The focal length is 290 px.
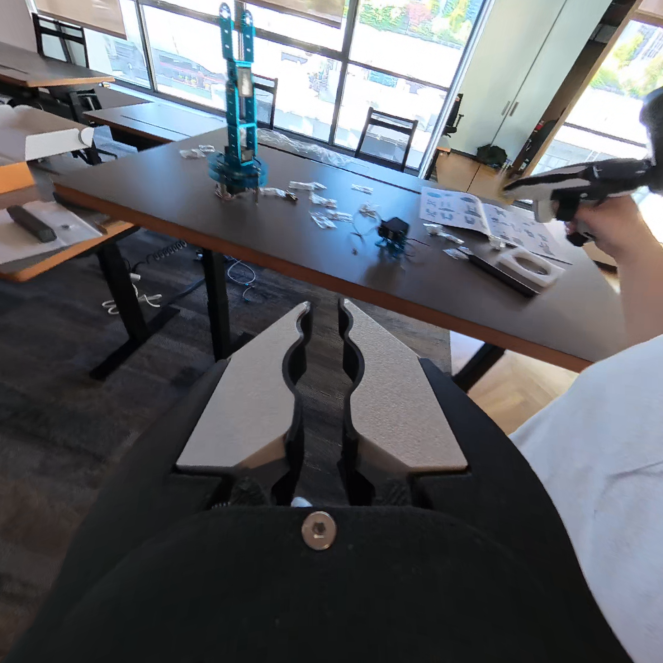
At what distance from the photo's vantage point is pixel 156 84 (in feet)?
12.082

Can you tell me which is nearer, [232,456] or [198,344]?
[232,456]

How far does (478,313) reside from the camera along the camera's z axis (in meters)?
0.522

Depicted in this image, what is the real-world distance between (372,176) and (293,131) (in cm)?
349.5

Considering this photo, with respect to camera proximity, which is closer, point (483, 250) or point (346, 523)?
point (346, 523)

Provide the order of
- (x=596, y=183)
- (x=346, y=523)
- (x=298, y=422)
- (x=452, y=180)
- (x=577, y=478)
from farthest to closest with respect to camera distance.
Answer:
(x=452, y=180) → (x=596, y=183) → (x=577, y=478) → (x=298, y=422) → (x=346, y=523)

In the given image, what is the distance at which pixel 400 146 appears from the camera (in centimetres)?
255.1

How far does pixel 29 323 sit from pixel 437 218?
2.020 m

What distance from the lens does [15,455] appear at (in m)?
1.099

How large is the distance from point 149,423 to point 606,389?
1511mm

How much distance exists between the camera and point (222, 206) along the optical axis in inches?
23.78

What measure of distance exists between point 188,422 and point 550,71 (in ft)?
14.152

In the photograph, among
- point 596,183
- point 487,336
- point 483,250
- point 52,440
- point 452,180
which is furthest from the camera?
point 452,180

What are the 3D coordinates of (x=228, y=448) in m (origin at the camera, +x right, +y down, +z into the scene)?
(-0.024, 0.027, 0.068)

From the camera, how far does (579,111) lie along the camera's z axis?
2937 mm

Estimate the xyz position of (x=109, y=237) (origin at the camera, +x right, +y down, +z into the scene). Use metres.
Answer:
(-0.835, -0.354, 1.072)

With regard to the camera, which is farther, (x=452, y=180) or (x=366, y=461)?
(x=452, y=180)

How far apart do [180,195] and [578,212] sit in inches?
28.01

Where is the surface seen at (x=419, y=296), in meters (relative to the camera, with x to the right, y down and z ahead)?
(0.158, -0.064, 0.522)

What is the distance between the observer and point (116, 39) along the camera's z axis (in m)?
3.447

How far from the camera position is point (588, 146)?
10.180 ft

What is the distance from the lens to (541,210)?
439 mm

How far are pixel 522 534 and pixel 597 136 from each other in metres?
4.542
